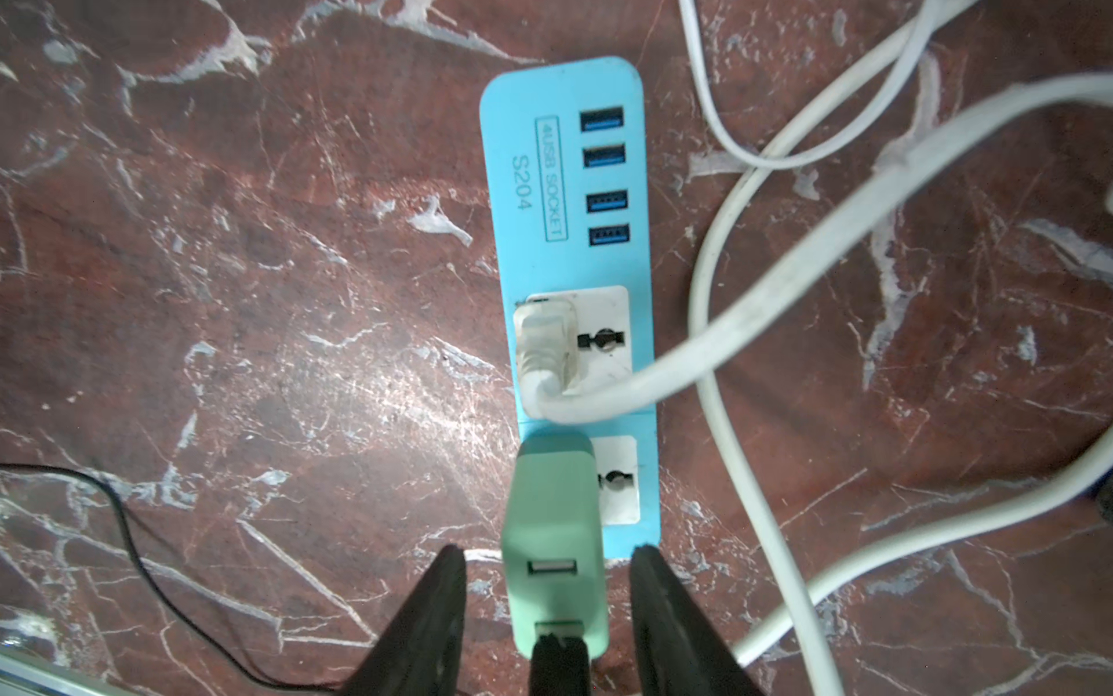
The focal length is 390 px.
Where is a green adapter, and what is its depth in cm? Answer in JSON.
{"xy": [554, 528], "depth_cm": 9.8}
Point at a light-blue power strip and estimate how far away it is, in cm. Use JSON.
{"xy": [562, 117], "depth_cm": 11.7}
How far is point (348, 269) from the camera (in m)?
0.16
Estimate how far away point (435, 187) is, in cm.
15.3
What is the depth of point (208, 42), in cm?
14.6
